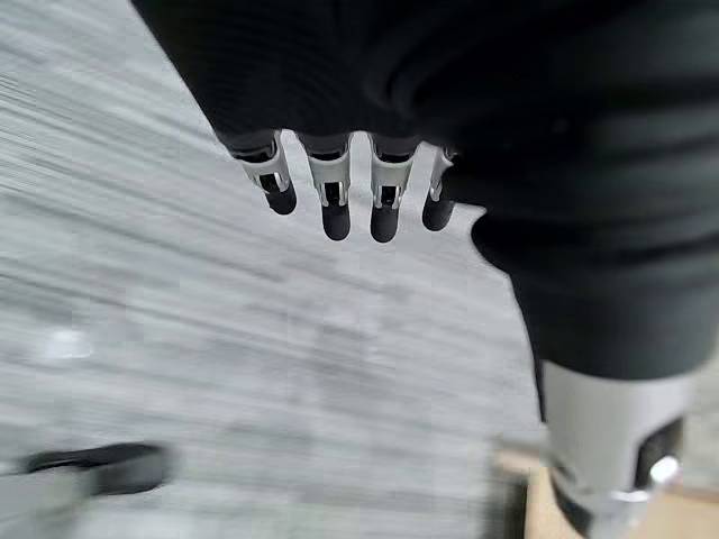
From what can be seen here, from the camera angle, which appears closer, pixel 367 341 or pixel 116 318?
pixel 116 318

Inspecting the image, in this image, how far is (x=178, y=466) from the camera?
0.502 meters

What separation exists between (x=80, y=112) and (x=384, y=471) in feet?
2.492

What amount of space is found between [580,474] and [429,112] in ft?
0.264

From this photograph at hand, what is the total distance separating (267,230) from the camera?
619mm

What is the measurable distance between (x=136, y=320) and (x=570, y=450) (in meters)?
0.571

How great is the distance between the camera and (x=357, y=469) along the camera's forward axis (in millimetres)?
624

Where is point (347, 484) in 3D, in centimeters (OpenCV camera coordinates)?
(-3.5, 33.7, 61.1)

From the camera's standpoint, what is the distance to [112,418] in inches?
18.76

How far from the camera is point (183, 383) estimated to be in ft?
1.711

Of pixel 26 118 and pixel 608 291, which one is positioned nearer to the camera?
pixel 608 291

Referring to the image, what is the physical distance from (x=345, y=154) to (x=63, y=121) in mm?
584

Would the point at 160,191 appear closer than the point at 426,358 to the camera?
Yes

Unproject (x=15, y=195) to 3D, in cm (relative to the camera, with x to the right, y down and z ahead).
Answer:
(-47.0, -12.6, 46.5)

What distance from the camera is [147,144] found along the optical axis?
1.811 feet

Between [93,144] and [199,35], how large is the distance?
61.1cm

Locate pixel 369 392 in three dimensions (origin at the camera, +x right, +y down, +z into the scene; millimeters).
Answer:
(2, 192, 659)

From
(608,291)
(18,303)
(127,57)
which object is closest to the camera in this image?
(608,291)

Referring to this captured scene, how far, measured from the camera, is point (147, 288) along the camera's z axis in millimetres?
519

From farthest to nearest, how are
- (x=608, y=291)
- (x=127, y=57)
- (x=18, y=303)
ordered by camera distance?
1. (x=127, y=57)
2. (x=18, y=303)
3. (x=608, y=291)

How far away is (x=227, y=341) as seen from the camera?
21.95 inches

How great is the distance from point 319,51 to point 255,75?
0.017 meters

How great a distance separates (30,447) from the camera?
1.404 ft
